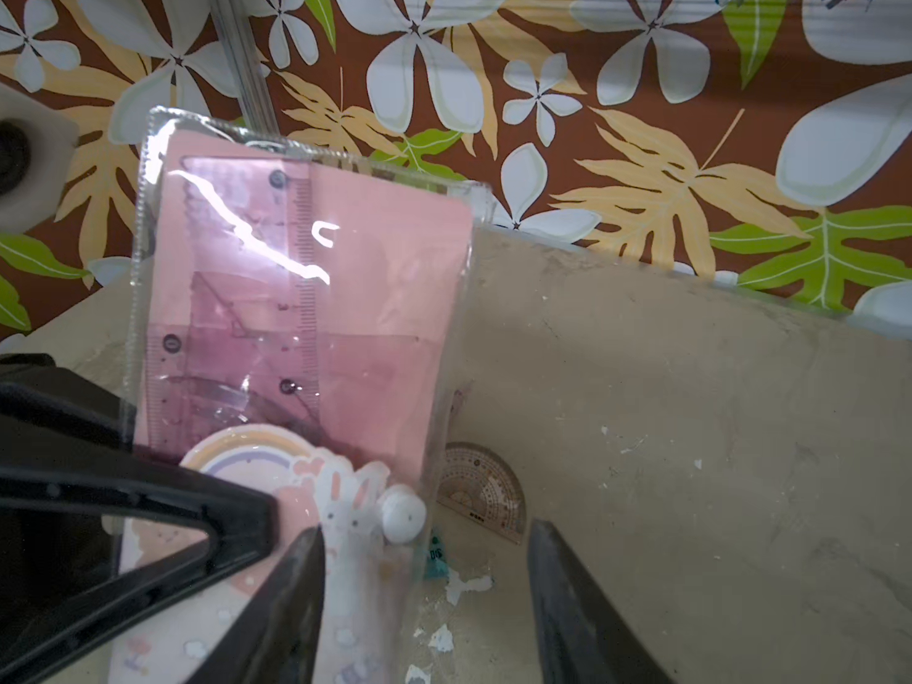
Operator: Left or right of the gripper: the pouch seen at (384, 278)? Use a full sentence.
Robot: With the gripper as reference, the pouch seen at (384, 278) sits to the left.
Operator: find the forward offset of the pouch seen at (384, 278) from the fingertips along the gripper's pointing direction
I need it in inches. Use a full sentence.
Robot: Along the tool axis, the pouch seen at (384, 278) sits beyond the tool tip by 1.5 in.
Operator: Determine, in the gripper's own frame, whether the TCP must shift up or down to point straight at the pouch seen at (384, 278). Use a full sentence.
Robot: To aim directly at the pouch seen at (384, 278), the end effector must shift, in its own frame, up.
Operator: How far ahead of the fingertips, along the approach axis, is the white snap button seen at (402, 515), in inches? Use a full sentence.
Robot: For the fingertips to be even with the white snap button seen at (402, 515), the arm must advance 0.4 in.
